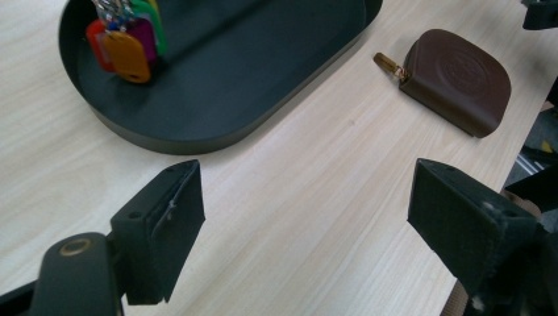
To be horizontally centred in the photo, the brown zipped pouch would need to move left.
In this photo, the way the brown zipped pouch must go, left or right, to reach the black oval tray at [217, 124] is left.
